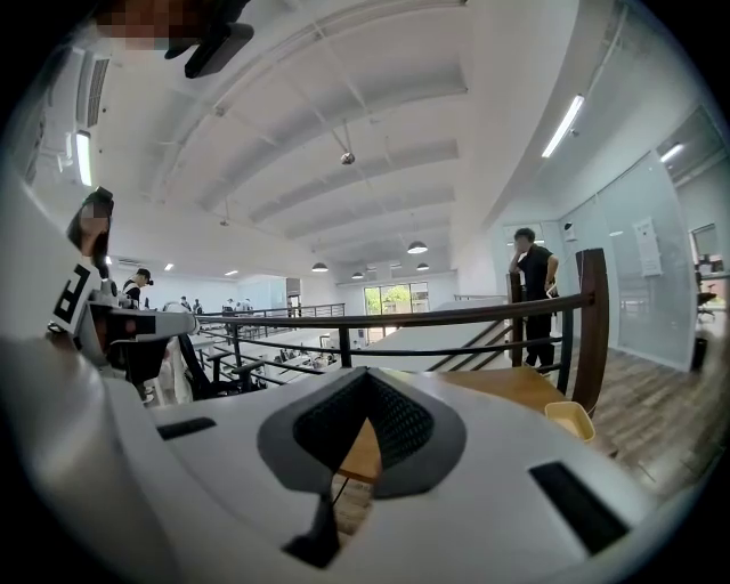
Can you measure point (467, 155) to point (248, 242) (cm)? roughly 586 centimetres
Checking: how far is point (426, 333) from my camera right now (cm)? roughly 244 centimetres
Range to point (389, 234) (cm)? roughly 604 centimetres
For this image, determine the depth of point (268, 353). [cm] roughly 460 centimetres
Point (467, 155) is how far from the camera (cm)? roughly 237 centimetres
